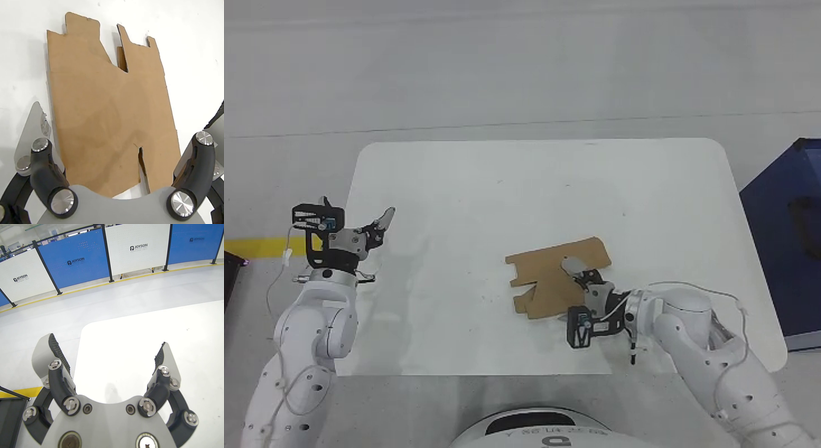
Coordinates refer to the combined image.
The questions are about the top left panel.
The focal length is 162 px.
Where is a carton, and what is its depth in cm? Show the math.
Location: (108, 100)
Edges: (97, 21), (126, 190)
Size in pixels = √((126 - 97)² + (190 - 21)²) = 171 px
Physical size ≈ 18.5 cm
Depth = focal length × physical size / size in pixels = 162 × 18.5 / 171 = 17.5 cm
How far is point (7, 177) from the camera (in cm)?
11.3
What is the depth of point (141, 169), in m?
0.185
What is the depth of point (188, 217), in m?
0.054
